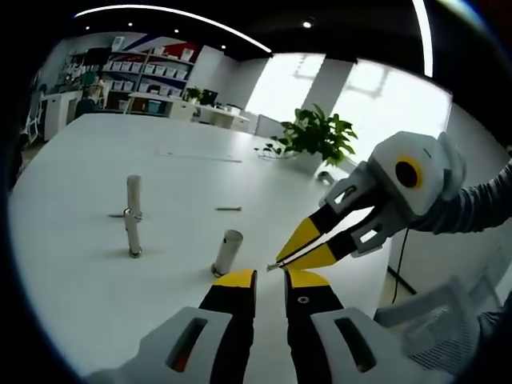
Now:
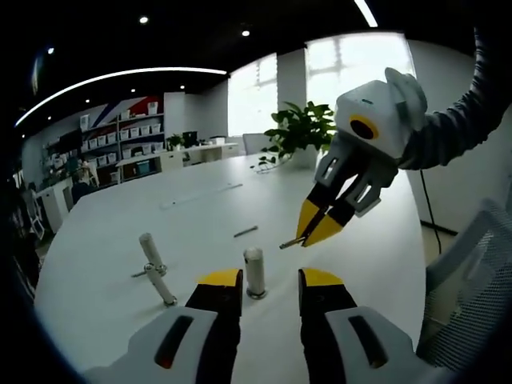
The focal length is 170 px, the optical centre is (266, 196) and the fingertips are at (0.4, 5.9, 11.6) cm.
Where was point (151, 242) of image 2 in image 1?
[138, 185]
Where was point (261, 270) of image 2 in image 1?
[235, 253]
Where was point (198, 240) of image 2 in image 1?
[181, 199]
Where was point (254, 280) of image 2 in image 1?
[224, 260]
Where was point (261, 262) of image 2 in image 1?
[237, 246]
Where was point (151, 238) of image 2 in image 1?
[139, 182]
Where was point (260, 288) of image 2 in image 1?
[226, 269]
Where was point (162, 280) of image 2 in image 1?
[136, 228]
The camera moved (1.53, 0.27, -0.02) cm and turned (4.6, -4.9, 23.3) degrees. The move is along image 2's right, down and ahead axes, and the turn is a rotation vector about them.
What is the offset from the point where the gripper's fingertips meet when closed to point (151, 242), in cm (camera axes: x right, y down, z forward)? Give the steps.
Same point in image 1: (138, 185)
Lens distortion: too large to triangulate
Depth by eye ~ 18.3 cm
Right of the camera ~ -15.4 cm
Down from the camera ~ 6.1 cm
Offset = (right, down, depth) - fingertips = (-15.4, 6.1, 18.3) - (0.4, 5.9, 11.6) = (-15.8, 0.2, 6.7) cm
Between the fingers? no
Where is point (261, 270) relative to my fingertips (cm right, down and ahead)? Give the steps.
Same point in image 1: (235, 253)
Lens distortion: small
With the camera's turn undone = (235, 253) rotated by (-4.6, 4.9, -23.3) degrees = (277, 273)
Parallax in x = 277 - 261 = 16 px
Pixels from centre = 277 - 266 = 11 px
Depth = (focal length * move right - pixels from centre * move ahead) / parallax = (170 * 1.53 - 11 * (-0.02)) / 16 = (260.1 - (-0.22)) / 16 = 260.32 / 16 = 16.3 cm
Right of the camera ~ -0.5 cm
Down from the camera ~ 7.5 cm
Offset = (right, down, depth) - fingertips = (-0.5, 7.5, 16.3) - (0.4, 5.9, 11.6) = (-0.9, 1.6, 4.7) cm
Between the fingers? no
